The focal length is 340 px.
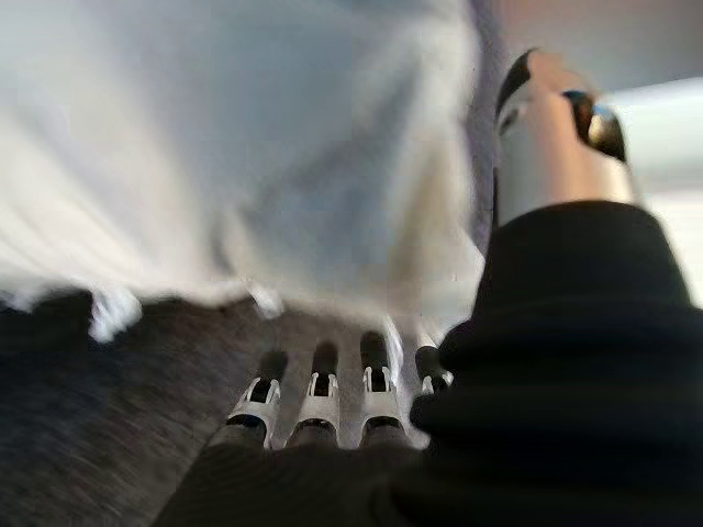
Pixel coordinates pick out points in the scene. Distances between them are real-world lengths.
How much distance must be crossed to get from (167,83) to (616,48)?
505mm

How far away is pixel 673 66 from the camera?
0.390 meters

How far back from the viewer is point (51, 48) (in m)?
0.150

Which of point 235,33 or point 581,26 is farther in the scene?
point 581,26

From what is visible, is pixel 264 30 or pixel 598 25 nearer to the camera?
pixel 264 30

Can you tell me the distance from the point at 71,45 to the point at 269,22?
0.093m

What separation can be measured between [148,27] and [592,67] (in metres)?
0.481

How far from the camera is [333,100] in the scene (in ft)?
0.653

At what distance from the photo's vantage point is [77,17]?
0.150m

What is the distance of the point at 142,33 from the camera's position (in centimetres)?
16.1

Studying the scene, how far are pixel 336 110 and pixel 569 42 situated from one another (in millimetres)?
392

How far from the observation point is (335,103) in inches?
7.88

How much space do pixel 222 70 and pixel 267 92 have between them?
0.079 ft

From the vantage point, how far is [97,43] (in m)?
0.156

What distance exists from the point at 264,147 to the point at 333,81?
0.186 ft

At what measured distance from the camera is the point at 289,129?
19.4 centimetres

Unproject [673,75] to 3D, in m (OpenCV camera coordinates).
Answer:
(0.381, -0.230, 0.390)

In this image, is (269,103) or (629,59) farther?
(629,59)

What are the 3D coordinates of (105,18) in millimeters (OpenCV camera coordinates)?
(-112, -117, 154)

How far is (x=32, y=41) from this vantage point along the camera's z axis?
0.480ft

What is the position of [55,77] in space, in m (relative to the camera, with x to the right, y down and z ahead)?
(-0.135, -0.089, 0.154)
